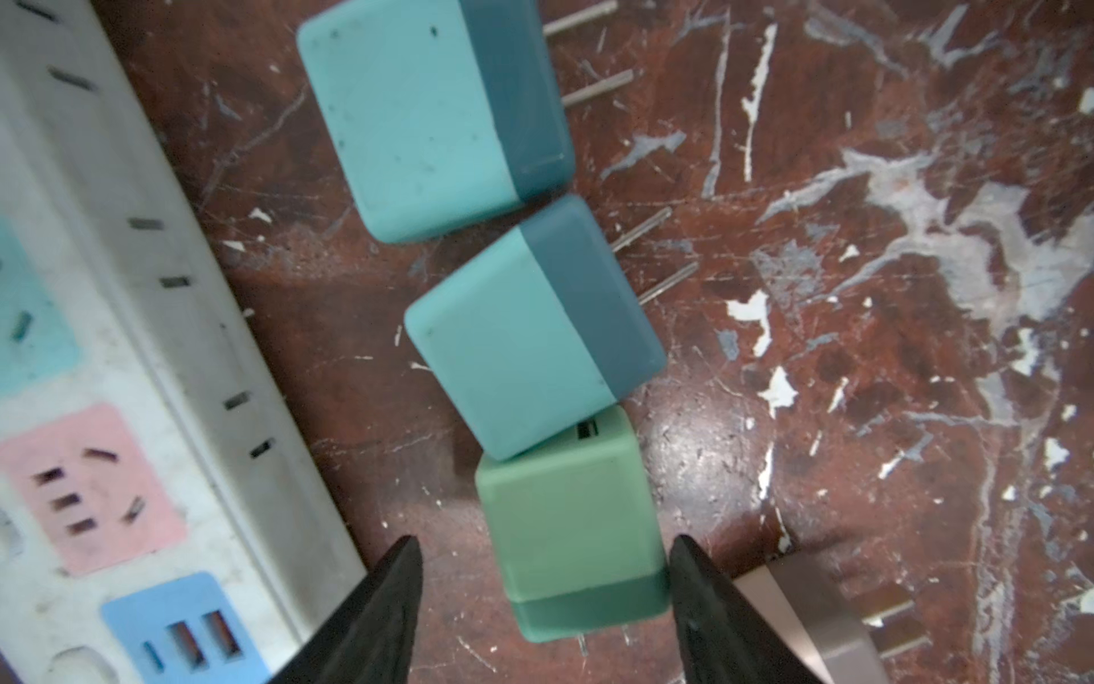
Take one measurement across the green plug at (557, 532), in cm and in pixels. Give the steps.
Physical size ~ 4.0 cm
Opposite edges: (493, 550), (654, 506)
Size in the image = sqrt((654 - 493)**2 + (550 - 506)**2) = 167 px
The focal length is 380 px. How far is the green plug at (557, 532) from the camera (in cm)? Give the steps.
Depth = focal length * physical size / size in the image = 380 * 4.0 / 167 = 9.1 cm
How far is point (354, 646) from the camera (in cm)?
6.4
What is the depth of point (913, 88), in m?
0.092
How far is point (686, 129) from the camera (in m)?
0.095
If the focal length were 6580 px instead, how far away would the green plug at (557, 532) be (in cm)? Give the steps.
Depth = focal length * physical size / size in the image = 6580 * 4.0 / 167 = 157.6 cm
